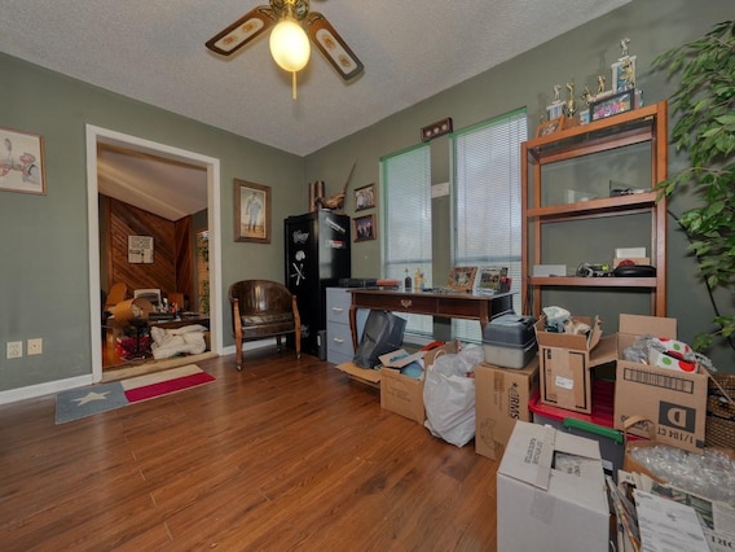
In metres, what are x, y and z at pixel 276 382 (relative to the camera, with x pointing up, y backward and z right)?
(-0.93, -2.48, -0.81)

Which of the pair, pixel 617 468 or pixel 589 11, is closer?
pixel 617 468

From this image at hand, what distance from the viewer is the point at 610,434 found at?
3.99 feet

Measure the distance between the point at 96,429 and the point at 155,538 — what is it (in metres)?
1.16

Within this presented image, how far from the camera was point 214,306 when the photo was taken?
10.9 ft

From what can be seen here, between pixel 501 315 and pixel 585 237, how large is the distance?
31.2 inches

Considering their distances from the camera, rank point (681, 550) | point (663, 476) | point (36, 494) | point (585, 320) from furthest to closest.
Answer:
1. point (585, 320)
2. point (36, 494)
3. point (663, 476)
4. point (681, 550)

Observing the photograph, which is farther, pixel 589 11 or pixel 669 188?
pixel 589 11

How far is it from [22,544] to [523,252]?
2789 millimetres

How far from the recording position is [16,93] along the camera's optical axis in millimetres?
2135

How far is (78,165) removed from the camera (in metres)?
2.39

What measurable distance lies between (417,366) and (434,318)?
0.83m

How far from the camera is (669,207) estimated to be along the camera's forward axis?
173 centimetres

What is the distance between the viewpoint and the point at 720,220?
1307mm

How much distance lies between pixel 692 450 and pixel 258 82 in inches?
138

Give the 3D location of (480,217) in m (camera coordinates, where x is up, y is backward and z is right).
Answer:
(0.52, -2.55, 1.00)

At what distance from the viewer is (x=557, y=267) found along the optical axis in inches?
75.9

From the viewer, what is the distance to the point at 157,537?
103 cm

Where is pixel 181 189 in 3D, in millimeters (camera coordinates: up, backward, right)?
(1543, -5013, -3330)

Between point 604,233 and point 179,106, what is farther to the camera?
point 179,106

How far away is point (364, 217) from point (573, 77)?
83.8 inches

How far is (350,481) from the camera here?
1314 mm

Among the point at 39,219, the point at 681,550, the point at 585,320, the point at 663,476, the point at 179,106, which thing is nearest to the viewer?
the point at 681,550
